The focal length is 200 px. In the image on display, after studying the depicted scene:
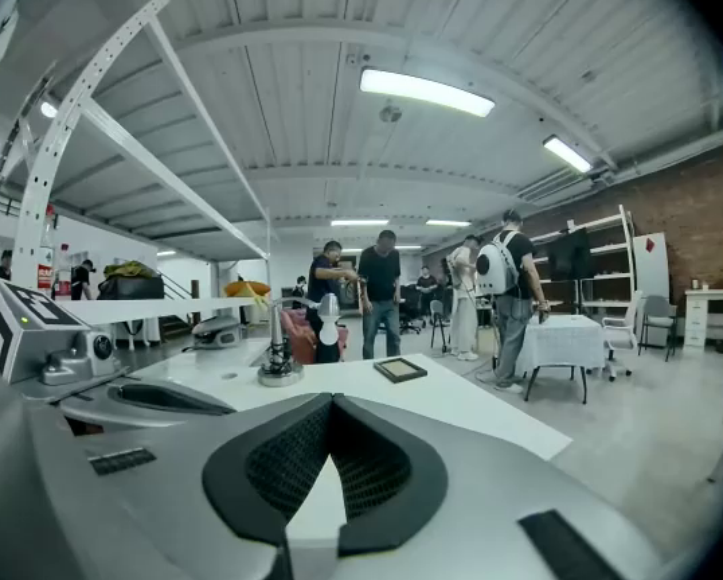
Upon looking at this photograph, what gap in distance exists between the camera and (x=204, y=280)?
4188mm

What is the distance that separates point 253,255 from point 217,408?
1759 mm

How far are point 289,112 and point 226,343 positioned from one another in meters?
2.203

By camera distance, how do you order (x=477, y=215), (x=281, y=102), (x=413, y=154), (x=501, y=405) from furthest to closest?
1. (x=477, y=215)
2. (x=413, y=154)
3. (x=281, y=102)
4. (x=501, y=405)

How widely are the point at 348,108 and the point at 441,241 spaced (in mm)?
4330

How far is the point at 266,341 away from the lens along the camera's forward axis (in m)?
1.616

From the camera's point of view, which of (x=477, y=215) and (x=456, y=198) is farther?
(x=477, y=215)

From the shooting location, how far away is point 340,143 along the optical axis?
2116 millimetres

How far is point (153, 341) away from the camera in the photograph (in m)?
2.198

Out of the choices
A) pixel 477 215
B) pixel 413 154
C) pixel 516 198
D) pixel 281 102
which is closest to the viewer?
pixel 281 102

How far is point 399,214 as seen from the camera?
4.512 meters

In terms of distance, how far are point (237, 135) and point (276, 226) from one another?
2539 millimetres

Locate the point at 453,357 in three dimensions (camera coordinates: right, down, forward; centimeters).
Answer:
(126.5, 90.6, 262.0)

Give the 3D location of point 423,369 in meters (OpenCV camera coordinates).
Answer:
(0.183, 0.227, 0.560)

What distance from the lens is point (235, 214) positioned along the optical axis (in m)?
1.615

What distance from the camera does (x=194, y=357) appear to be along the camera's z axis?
1.028 metres

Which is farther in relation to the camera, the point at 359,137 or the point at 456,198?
the point at 456,198

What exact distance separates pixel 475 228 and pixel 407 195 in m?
2.402

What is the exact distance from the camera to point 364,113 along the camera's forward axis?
168.4 cm

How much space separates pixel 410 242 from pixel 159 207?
5182mm

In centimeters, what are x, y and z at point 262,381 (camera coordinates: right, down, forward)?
(-27.0, 25.8, 49.6)

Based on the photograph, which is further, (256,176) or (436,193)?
(436,193)

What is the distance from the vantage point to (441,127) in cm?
190.8
